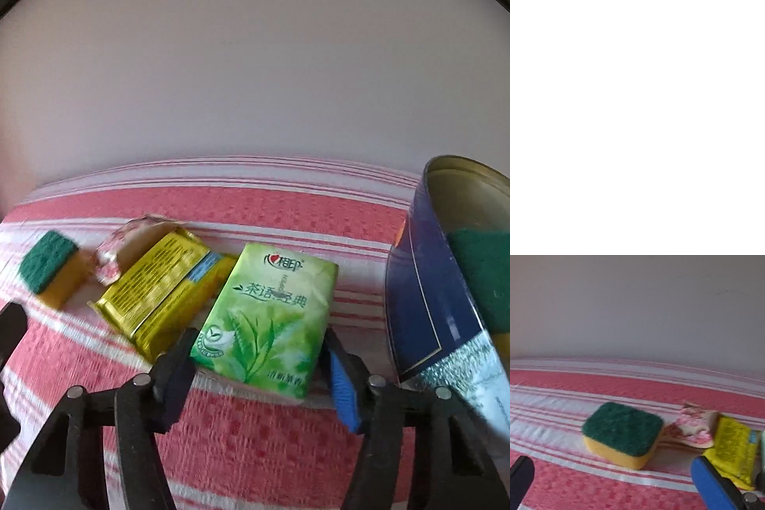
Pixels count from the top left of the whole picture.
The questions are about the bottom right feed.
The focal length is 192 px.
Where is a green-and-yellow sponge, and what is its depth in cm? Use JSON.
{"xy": [624, 435], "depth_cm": 17.9}
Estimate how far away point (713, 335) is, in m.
0.300
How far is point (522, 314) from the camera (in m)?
0.356
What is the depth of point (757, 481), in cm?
14.6
